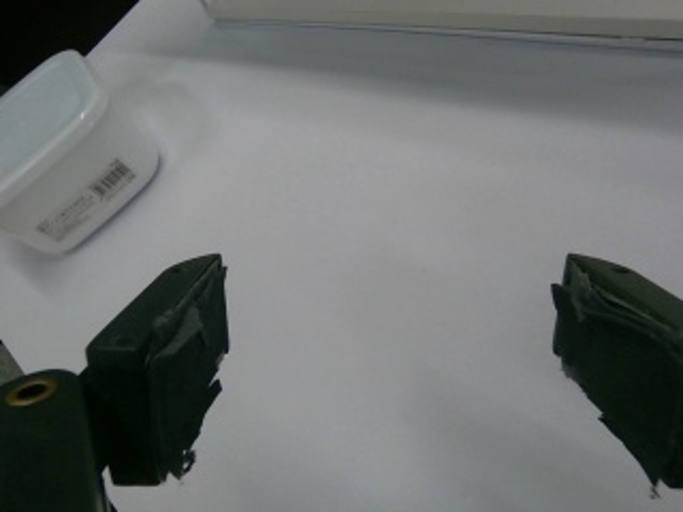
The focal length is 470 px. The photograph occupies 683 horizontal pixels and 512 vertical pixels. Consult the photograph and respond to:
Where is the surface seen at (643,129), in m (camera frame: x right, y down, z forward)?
(0.126, -0.053, 0.189)

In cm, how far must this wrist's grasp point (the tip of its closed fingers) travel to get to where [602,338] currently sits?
4.8

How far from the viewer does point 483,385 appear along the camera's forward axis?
0.17 meters

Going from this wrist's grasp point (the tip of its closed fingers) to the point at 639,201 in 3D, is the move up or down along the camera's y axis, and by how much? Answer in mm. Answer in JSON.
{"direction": "up", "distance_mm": 27}

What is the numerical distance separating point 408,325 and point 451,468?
5.6 cm

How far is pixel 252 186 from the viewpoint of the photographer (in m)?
0.28

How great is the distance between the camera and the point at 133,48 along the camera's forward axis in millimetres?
448

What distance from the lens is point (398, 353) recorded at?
0.19m

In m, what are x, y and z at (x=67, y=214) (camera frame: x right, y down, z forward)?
(-0.173, -0.026, 0.295)

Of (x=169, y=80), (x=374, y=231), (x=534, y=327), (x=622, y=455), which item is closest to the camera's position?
(x=622, y=455)

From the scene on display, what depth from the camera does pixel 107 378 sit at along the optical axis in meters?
0.07

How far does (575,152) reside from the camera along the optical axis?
0.20 metres

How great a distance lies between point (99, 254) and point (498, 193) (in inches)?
9.74

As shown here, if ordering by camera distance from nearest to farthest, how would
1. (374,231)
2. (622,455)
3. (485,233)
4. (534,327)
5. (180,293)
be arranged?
(180,293) → (622,455) → (534,327) → (485,233) → (374,231)

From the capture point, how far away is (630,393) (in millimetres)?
74

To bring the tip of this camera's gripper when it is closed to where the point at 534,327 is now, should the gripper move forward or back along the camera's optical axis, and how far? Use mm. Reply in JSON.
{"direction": "forward", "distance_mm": 57}

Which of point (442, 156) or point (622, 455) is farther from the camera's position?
point (442, 156)

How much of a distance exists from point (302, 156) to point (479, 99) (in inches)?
4.02

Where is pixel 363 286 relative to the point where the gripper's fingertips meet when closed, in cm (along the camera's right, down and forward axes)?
(-0.1, 0.7, 9.7)

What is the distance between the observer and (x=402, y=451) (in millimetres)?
167

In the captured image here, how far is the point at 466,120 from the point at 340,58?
4.45 inches

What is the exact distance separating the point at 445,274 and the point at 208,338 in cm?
13.0

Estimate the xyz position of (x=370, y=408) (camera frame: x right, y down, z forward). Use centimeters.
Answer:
(1.1, 5.9, 18.0)

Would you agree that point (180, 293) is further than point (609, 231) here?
No

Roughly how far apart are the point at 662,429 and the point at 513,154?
0.16 meters

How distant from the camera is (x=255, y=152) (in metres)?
0.29

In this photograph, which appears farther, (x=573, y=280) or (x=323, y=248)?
(x=323, y=248)
